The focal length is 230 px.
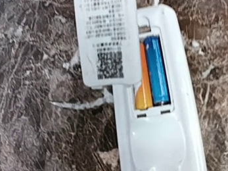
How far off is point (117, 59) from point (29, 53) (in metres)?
0.136

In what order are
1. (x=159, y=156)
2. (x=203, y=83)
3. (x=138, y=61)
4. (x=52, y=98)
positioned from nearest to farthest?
(x=138, y=61)
(x=159, y=156)
(x=203, y=83)
(x=52, y=98)

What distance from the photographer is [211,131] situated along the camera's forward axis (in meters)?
0.128

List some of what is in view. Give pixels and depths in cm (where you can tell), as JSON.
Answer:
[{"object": "thin white battery cover", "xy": [107, 28], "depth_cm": 8.2}, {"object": "bluish battery", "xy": [157, 70], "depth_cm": 13.1}, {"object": "orange-red battery", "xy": [143, 86]}, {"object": "white remote control", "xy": [164, 147], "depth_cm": 11.4}]

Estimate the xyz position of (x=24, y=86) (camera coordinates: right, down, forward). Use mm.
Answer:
(-78, 1, 185)

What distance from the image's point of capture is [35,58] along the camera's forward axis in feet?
0.623

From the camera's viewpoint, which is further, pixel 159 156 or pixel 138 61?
pixel 159 156

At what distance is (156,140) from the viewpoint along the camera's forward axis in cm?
11.6

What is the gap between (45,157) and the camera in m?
0.158

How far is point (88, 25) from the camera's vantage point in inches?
3.26

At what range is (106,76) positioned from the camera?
0.287 feet

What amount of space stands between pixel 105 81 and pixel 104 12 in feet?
0.087

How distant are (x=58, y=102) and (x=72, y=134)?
1.09 inches

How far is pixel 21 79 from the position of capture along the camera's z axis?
0.618 ft

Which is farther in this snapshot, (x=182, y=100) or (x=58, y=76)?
(x=58, y=76)

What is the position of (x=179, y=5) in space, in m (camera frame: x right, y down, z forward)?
(0.050, -0.062, 0.162)

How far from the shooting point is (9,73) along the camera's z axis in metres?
0.195

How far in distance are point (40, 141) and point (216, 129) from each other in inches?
4.97
